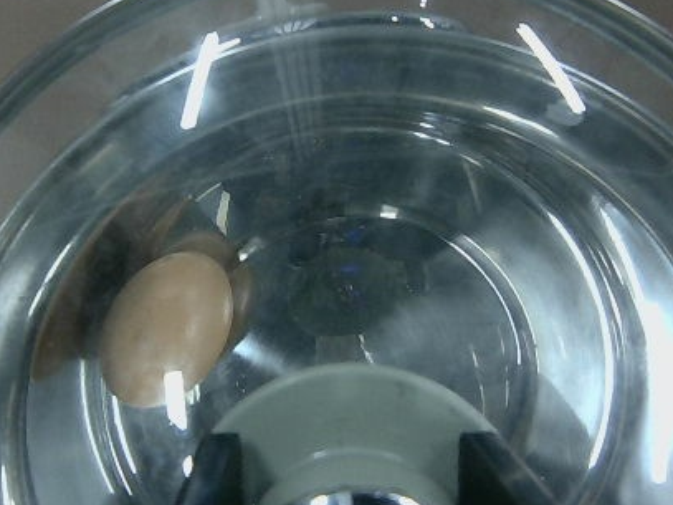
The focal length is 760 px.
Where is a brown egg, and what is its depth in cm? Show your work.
Position in the image: (167, 322)
Edges: (129, 403), (203, 256)
Span in pixels = sqrt((203 - 129)^2 + (403 - 256)^2) = 165 px
Actual span: about 6.0 cm
Depth = focal length * actual span / span in pixels = 760 * 6.0 / 165 = 27.6 cm
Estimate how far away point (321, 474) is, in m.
0.136
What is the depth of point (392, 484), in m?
0.132
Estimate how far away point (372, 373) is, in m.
0.160
